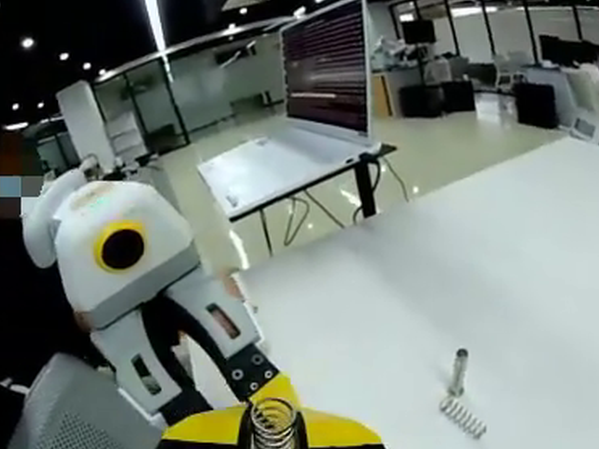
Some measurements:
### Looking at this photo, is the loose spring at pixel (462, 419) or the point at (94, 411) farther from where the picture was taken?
the loose spring at pixel (462, 419)

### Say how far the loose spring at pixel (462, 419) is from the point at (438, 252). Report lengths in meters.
approx. 0.278 meters

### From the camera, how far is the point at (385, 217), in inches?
approx. 24.7 inches

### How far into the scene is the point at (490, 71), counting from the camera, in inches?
approx. 185.0 inches

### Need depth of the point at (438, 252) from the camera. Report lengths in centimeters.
approx. 48.7 centimeters

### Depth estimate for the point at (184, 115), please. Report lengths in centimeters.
approx. 553.6 centimeters

